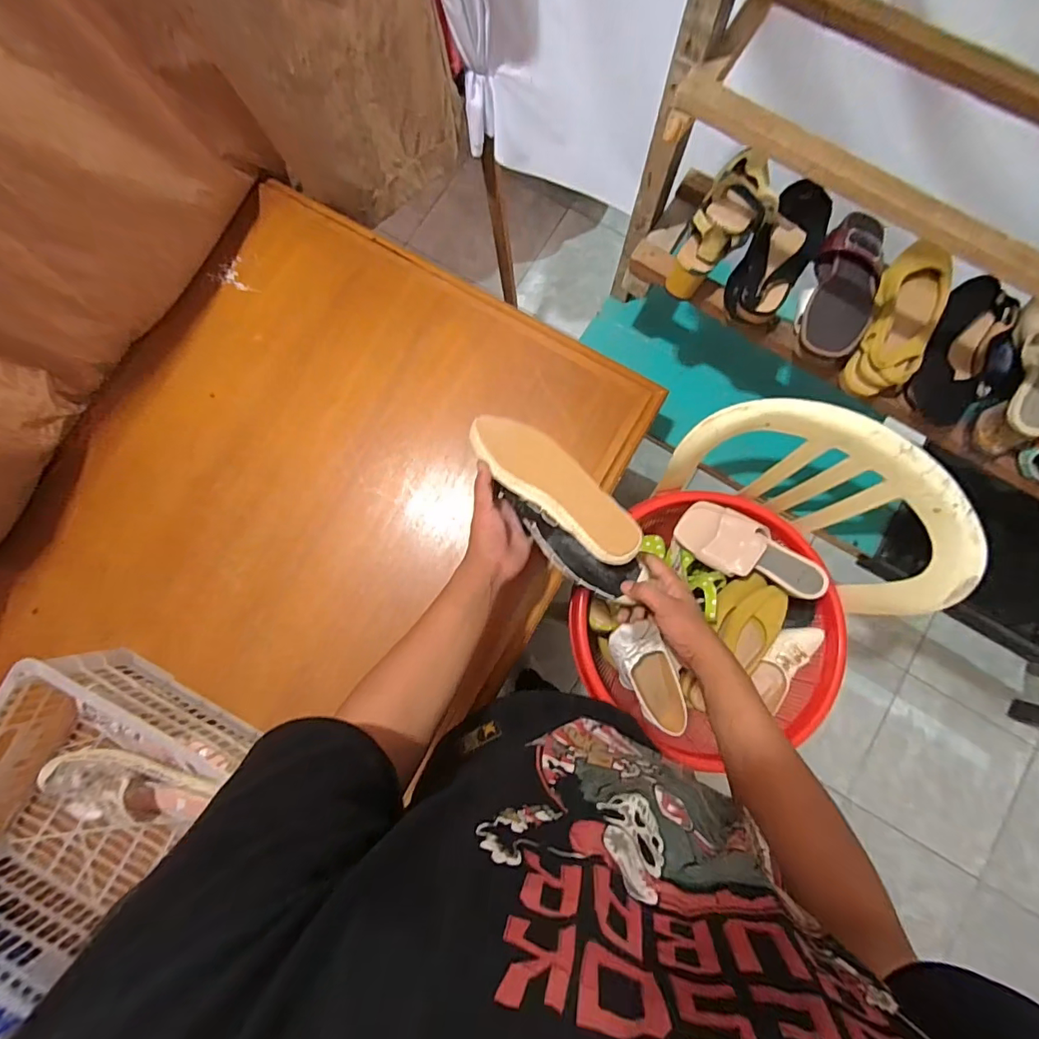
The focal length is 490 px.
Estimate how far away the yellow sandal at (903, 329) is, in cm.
66.0
